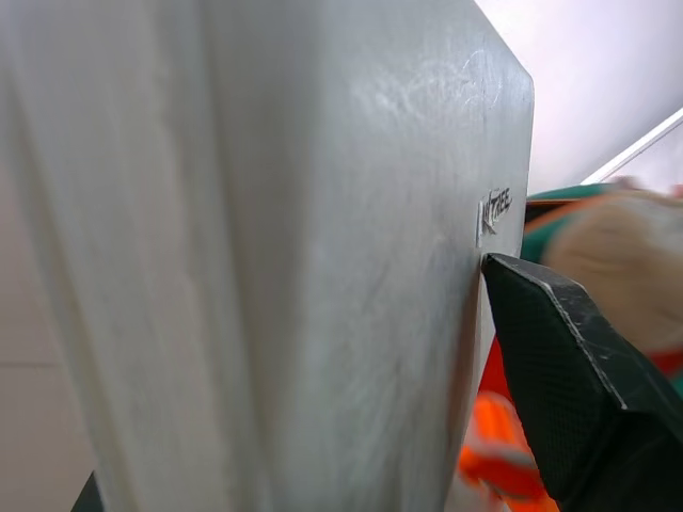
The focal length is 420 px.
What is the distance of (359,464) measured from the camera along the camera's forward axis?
6.3 centimetres

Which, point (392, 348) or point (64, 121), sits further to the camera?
point (392, 348)

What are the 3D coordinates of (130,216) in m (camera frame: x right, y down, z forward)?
(-0.024, -0.005, 0.047)

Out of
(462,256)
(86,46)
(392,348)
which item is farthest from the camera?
(462,256)

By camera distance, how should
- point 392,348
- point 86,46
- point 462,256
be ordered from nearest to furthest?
point 86,46 < point 392,348 < point 462,256

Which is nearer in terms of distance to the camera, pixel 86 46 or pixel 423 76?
pixel 86 46

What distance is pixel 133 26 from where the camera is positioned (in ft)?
0.139

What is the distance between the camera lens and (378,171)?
0.204 ft

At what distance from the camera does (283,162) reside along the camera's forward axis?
0.050 m

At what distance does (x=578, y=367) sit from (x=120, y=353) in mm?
64

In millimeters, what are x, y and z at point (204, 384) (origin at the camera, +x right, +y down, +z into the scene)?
(-16, 15, 50)

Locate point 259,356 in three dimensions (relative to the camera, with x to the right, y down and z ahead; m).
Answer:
(-0.010, 0.012, 0.052)

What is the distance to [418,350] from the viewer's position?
0.074 meters

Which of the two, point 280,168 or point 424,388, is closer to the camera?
point 280,168

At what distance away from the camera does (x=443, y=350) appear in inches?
3.38

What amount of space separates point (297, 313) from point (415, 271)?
2.6 centimetres

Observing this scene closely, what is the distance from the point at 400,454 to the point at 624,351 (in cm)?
3.8

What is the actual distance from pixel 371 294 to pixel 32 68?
49 mm

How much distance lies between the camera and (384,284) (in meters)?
0.064

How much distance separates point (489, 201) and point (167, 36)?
0.285 feet

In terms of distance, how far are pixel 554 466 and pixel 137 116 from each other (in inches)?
3.08

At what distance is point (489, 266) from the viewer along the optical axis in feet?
0.322

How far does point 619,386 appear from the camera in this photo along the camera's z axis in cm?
5.6
